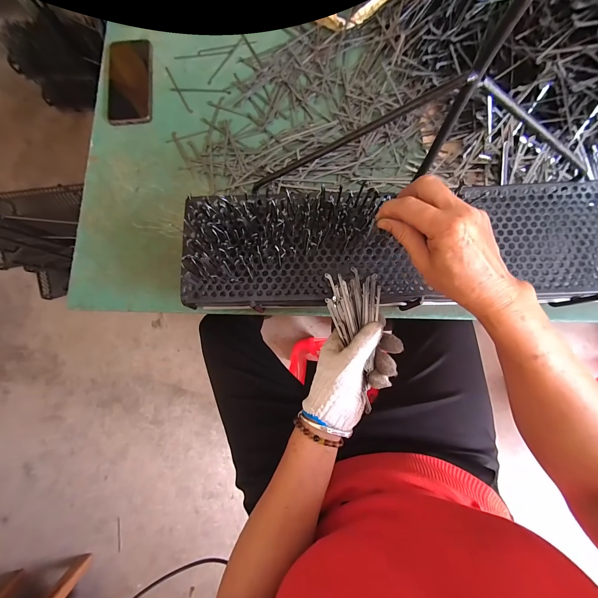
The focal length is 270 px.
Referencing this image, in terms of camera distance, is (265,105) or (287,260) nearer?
(287,260)

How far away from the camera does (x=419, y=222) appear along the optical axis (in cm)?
22.9

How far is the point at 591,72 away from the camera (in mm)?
369

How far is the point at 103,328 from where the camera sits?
1.026m

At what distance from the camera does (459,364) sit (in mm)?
418

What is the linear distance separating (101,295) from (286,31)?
573 millimetres

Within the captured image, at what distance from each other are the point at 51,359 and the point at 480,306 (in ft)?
4.586

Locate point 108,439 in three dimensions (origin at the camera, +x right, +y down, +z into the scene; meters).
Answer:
(-0.690, 0.510, 0.988)

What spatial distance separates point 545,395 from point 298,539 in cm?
26.4

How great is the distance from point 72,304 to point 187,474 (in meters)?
0.823

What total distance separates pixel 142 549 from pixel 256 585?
1.128 metres

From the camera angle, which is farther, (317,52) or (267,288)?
(317,52)

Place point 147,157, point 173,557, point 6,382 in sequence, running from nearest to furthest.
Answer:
point 147,157
point 173,557
point 6,382

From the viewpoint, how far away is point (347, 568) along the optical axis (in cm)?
22.3

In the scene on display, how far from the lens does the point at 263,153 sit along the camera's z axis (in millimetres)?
462

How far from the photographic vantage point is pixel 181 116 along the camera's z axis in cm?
48.8

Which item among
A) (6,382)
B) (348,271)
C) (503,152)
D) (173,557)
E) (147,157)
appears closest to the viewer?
(348,271)

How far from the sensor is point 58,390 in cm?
110.0

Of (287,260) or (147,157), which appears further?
(147,157)

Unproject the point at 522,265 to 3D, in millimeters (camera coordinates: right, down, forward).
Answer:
(280, -42, 341)

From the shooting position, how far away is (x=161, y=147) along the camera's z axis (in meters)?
0.480

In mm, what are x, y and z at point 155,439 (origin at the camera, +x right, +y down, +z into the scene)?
(-529, 520, 1007)

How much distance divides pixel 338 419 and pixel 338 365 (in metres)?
0.055
